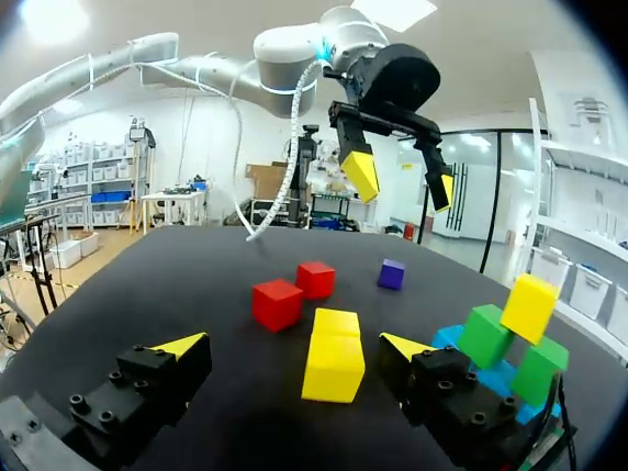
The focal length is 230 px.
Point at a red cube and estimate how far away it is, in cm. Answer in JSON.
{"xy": [277, 302], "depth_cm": 17.3}
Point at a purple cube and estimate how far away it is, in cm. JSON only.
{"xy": [391, 269], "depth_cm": 28.2}
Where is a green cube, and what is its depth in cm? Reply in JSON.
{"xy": [484, 343], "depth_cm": 9.8}
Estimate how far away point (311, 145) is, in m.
2.314
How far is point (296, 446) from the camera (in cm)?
8.4
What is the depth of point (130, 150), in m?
2.944
